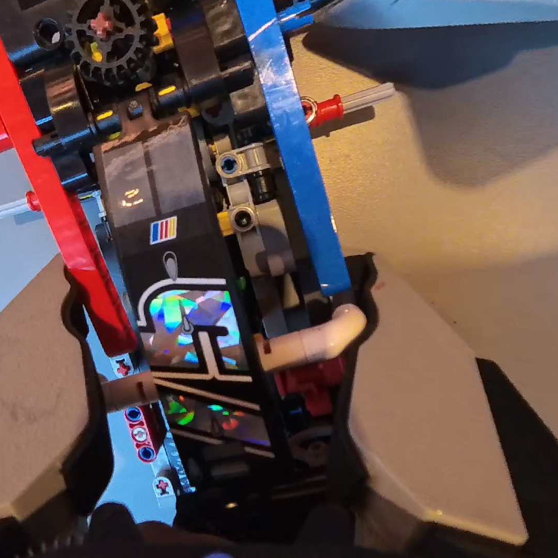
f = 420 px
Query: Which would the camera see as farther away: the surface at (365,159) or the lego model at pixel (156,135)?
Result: surface at (365,159)
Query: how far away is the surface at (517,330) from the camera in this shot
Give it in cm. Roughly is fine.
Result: 16
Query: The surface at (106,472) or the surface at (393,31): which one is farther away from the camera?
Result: surface at (393,31)
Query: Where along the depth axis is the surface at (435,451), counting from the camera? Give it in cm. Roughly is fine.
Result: 7
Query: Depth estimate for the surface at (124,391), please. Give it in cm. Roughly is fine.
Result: 9
